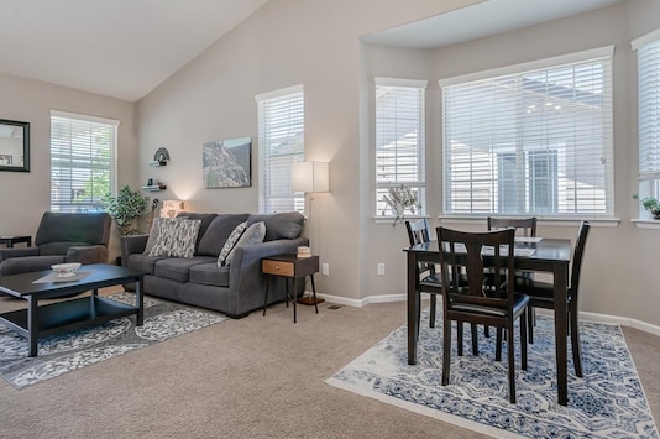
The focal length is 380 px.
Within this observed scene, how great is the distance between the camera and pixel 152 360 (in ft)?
8.95

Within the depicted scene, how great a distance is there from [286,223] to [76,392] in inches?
97.1

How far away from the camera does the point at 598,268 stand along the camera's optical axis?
3.45 meters

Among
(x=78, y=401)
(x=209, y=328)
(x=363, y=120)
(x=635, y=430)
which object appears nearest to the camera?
(x=635, y=430)

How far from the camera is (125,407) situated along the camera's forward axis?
2.12 meters

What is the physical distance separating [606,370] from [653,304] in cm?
119

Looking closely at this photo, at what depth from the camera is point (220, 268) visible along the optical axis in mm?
3773

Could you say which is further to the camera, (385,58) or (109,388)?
(385,58)

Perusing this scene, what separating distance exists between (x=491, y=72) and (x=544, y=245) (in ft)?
6.95

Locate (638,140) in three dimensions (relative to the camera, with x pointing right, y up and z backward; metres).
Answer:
(2.68, 0.69, -3.18)

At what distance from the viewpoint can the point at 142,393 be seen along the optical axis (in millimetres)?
2261

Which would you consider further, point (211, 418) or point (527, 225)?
point (527, 225)

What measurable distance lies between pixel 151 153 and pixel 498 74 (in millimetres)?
5286

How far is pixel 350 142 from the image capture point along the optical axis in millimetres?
4087

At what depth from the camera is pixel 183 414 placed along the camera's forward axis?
2046 millimetres

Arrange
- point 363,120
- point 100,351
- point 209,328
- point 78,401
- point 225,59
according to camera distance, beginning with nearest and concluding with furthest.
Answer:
point 78,401
point 100,351
point 209,328
point 363,120
point 225,59

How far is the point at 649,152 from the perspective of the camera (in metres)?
3.11

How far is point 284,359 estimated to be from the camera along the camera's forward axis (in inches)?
107

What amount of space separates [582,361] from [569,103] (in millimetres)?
2369

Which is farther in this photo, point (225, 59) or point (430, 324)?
point (225, 59)

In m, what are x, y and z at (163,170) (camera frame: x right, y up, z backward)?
(-2.65, 0.80, -6.05)

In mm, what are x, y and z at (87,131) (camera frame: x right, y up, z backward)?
(-3775, 1374, -5905)

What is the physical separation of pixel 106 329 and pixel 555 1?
4.82 m
